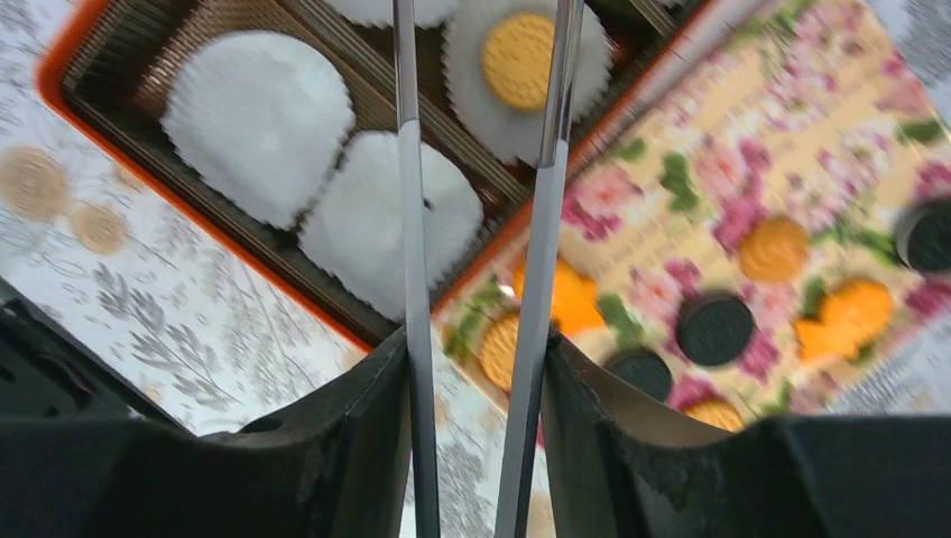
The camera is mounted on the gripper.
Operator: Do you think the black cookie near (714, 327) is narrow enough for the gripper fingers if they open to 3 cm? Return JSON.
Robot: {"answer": false}
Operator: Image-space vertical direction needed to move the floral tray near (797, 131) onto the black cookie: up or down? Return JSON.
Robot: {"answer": "down"}
